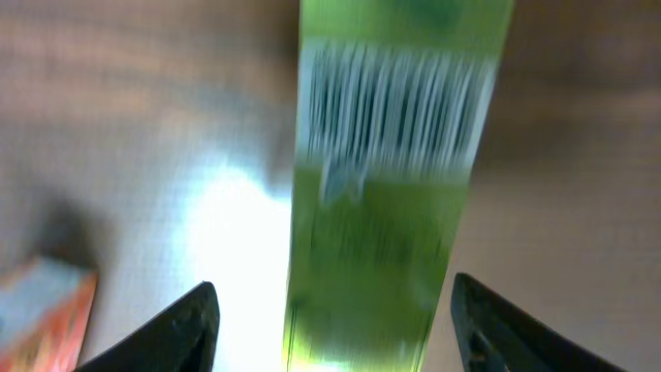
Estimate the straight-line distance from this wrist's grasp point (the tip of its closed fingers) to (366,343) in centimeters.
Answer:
1.9

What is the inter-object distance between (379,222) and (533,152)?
0.090m

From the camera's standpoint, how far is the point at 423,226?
0.067 meters

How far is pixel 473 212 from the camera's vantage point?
13.1cm

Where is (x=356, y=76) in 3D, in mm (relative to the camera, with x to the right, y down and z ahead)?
(5, -18, 57)

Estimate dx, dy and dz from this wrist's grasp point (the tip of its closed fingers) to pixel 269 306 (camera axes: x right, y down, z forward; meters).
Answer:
(-0.025, 0.017, 0.049)

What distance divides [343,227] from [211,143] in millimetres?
74

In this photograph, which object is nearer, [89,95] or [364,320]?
[364,320]

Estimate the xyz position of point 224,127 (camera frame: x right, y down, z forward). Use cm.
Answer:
(-3.6, -2.0, 11.8)

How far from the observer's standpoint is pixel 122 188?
12.5cm

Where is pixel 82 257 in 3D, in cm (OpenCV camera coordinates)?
(-9.9, 3.0, 13.5)

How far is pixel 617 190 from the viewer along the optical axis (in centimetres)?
13.0

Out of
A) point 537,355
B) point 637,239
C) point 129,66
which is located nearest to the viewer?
point 537,355

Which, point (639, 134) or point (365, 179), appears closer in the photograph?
point (365, 179)

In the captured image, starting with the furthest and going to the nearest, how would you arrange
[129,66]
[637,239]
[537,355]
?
[637,239], [129,66], [537,355]

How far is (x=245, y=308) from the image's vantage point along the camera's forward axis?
0.144m

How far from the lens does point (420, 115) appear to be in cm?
5.9

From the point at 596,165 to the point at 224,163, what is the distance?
0.459 feet

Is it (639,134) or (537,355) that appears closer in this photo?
(537,355)

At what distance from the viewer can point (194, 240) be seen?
0.436 feet

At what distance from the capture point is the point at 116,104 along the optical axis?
0.115 meters

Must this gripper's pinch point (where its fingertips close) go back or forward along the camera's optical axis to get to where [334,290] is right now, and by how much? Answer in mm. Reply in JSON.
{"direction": "back", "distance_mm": 23}

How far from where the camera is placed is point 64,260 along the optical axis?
13.5cm

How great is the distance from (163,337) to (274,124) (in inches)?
2.98

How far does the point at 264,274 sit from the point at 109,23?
104mm

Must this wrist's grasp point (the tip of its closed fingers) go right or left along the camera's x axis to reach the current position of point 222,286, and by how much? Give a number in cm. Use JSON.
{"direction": "left", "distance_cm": 4.4}

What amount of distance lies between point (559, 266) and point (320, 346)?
117mm
